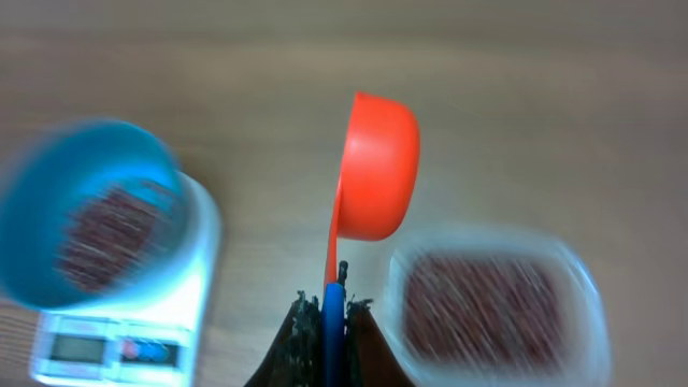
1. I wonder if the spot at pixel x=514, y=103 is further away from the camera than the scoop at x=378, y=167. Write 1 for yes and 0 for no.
1
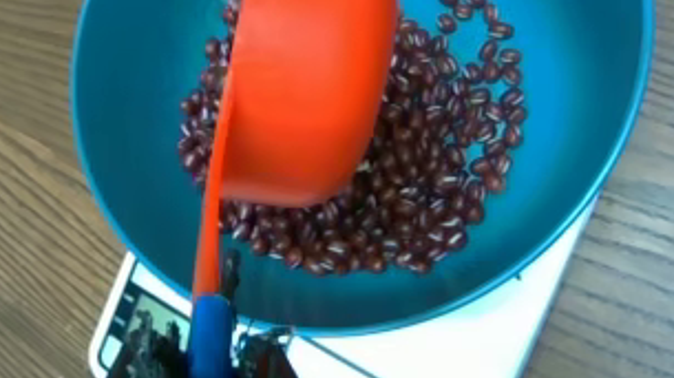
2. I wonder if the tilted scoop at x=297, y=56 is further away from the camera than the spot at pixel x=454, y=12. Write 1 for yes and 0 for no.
0
